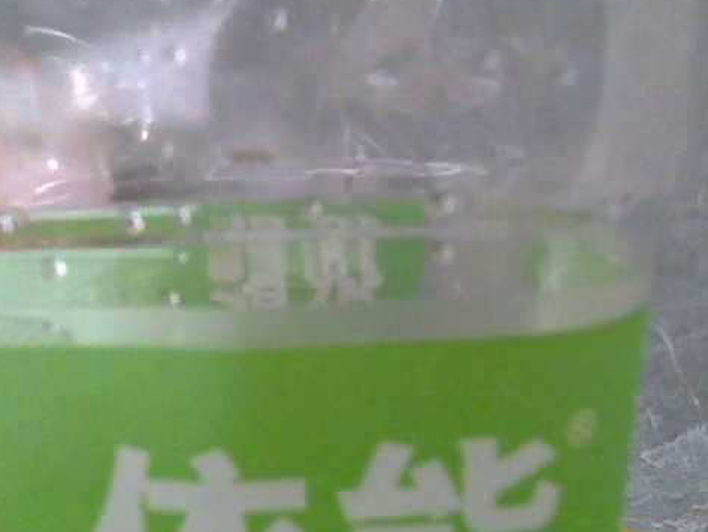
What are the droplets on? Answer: The droplets are on the clear plastic of the bottle.
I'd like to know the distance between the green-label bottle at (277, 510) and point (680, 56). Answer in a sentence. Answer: The green-label bottle at (277, 510) and point (680, 56) are 7.8 in apart.
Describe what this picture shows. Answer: A blurry close-up of a clear plastic bottle with a green label bearing white Chinese characters, in front of a grey marbled surface.
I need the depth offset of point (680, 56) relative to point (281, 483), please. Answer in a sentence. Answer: The front-to-back separation from point (281, 483) back to point (680, 56) is 5.7 in.
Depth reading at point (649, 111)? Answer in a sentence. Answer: From the lens, point (649, 111) is about 7.5 in away.
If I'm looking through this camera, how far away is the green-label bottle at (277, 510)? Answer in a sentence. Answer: The camera sees the green-label bottle at (277, 510) at a depth of 1.8 in.
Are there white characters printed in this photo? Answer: Yes, there are.
